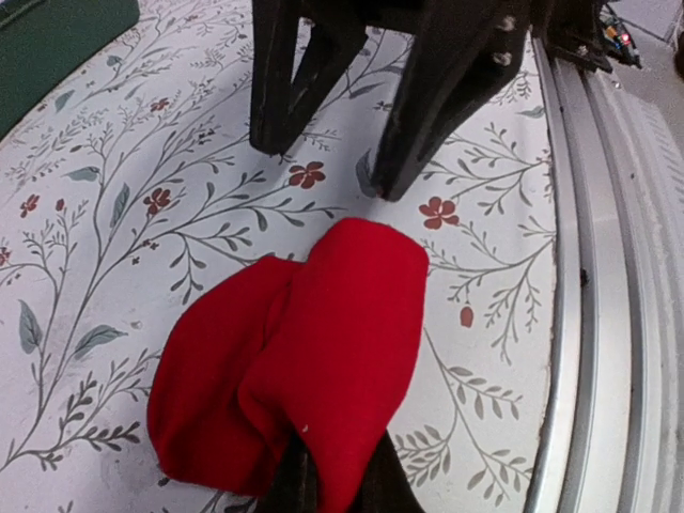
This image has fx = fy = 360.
the socks at (305, 353) depth (from camera):
9 centimetres
the metal rail at (609, 321) depth value:
13 centimetres
the point at (144, 258) camera range:
14 centimetres
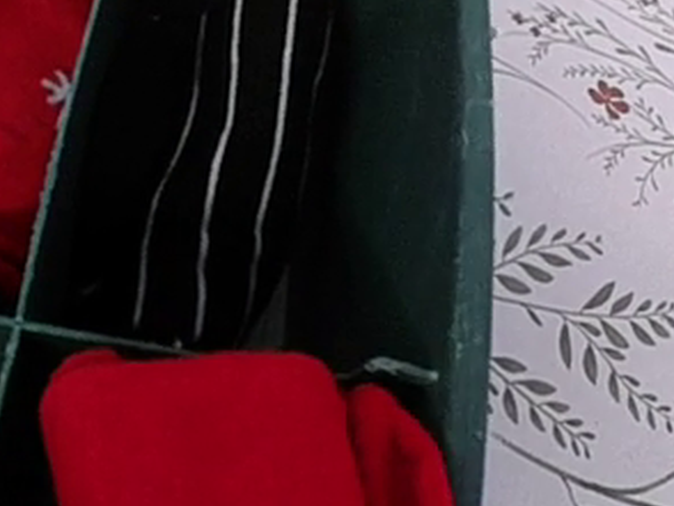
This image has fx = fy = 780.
the point at (592, 17) depth (from camera):
26 centimetres
the point at (3, 120) depth value:
14 centimetres
the point at (152, 415) camera range:
9 centimetres
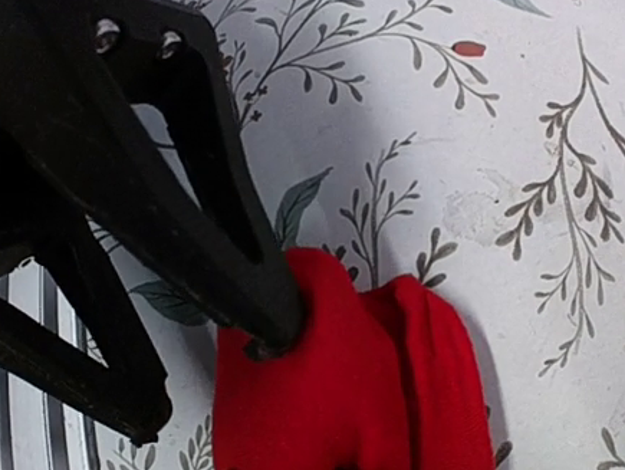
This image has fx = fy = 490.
the red socks at (392, 417) depth (from camera):
9 centimetres
the point at (282, 65) depth value:
17 centimetres
the point at (132, 361) camera range:
11 centimetres
